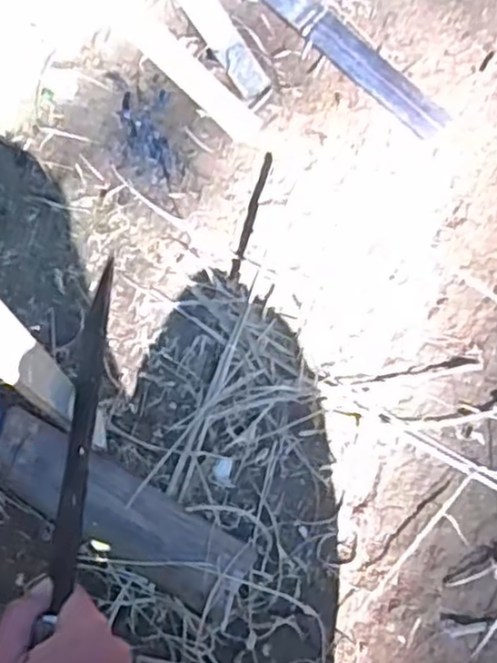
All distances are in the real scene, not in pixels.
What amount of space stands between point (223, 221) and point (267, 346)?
12.7 cm

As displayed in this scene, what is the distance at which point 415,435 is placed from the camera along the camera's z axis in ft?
2.055

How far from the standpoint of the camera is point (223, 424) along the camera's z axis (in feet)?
1.979

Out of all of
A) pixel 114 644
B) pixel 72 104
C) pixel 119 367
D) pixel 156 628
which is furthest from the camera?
pixel 72 104

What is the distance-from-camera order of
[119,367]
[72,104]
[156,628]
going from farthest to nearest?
[72,104], [119,367], [156,628]

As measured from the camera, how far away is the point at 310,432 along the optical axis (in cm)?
61.6

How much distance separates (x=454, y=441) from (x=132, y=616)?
30.6cm

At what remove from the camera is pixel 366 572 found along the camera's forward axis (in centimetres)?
58.7

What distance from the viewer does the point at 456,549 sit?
1.975ft

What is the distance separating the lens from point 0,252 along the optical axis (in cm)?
63.9

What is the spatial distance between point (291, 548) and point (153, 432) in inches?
5.84

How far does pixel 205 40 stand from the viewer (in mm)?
722

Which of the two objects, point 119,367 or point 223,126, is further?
point 223,126

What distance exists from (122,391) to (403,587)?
0.930ft

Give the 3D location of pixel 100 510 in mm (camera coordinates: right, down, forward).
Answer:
(-113, 137, 540)

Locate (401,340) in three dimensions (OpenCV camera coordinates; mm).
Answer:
(135, 9, 659)

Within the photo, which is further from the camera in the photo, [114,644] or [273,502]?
[273,502]

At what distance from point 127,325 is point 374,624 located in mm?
323

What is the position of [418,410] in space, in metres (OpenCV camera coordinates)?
(0.146, 0.069, 0.636)

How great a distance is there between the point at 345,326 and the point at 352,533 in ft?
0.593

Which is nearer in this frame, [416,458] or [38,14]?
[416,458]

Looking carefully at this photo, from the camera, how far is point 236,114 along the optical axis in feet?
2.306

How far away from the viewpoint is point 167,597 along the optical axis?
565 mm
